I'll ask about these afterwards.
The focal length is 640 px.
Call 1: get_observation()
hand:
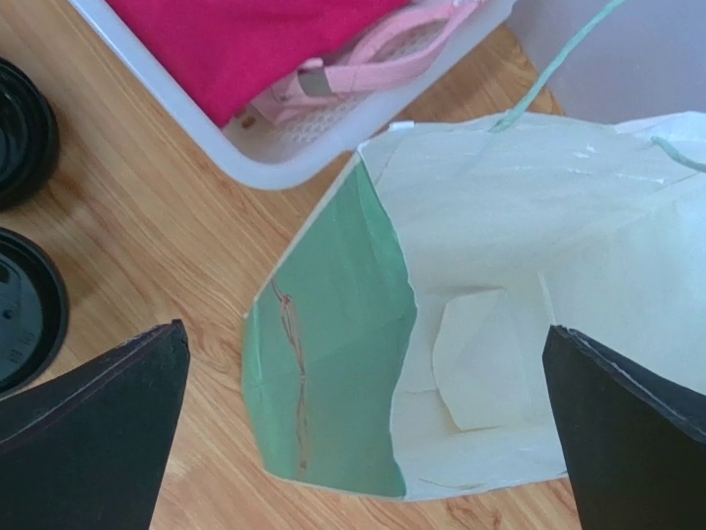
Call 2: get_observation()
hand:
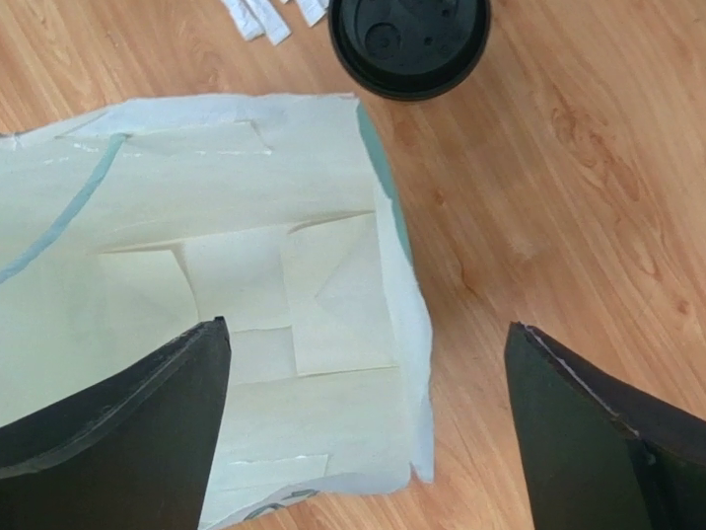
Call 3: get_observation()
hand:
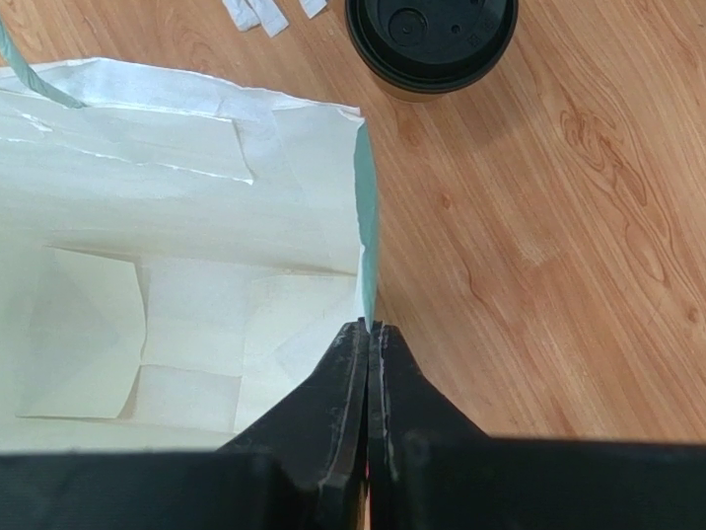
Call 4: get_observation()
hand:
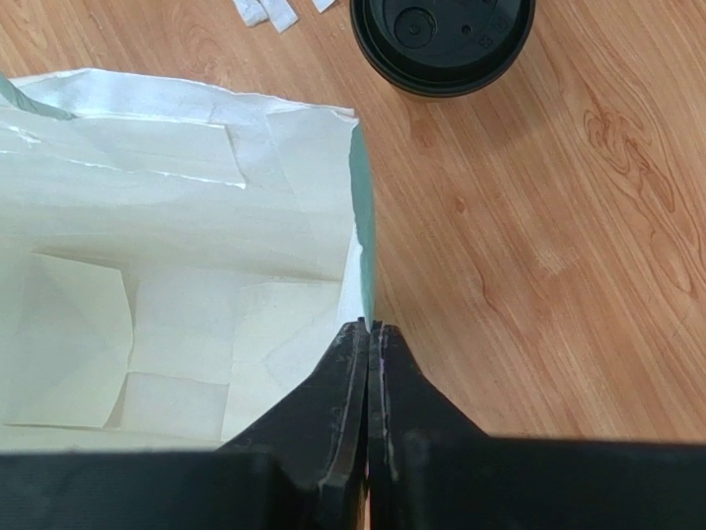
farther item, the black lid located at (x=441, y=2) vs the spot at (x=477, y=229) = spot at (x=477, y=229)
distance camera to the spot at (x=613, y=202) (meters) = 0.395
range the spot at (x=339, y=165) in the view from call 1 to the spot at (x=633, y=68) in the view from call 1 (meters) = 0.217
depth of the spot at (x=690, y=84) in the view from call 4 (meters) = 0.390
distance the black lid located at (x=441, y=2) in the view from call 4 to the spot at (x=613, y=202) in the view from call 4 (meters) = 0.180
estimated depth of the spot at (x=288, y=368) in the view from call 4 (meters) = 0.387
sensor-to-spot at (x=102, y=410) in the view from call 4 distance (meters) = 0.393
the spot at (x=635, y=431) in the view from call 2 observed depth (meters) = 0.082
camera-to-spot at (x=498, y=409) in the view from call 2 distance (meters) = 0.442
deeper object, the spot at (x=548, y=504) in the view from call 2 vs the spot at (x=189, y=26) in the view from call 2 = spot at (x=189, y=26) in the view from call 2
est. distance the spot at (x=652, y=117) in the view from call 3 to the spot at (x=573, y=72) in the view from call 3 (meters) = 0.061
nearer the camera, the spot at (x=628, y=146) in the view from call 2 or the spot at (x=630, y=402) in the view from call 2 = spot at (x=630, y=402) in the view from call 2
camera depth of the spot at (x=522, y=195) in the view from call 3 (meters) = 0.418
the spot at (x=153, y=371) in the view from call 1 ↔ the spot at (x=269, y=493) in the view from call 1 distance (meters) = 0.353
